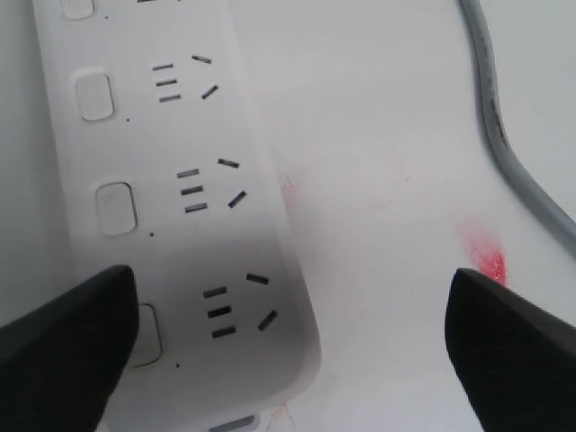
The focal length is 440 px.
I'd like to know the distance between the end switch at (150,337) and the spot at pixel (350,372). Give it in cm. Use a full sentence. The end switch at (150,337) and the spot at pixel (350,372) sit about 8.1 centimetres from each other.
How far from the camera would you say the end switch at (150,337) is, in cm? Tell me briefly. The end switch at (150,337) sits 13.4 centimetres from the camera.
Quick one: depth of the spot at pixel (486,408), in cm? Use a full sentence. In this image, the depth of the spot at pixel (486,408) is roughly 10.1 centimetres.
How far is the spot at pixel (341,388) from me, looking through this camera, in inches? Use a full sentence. The range from the camera to the spot at pixel (341,388) is 6.8 inches.
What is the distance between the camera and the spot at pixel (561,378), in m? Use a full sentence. The estimated depth of the spot at pixel (561,378) from the camera is 0.075 metres.
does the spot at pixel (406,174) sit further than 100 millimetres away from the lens yes
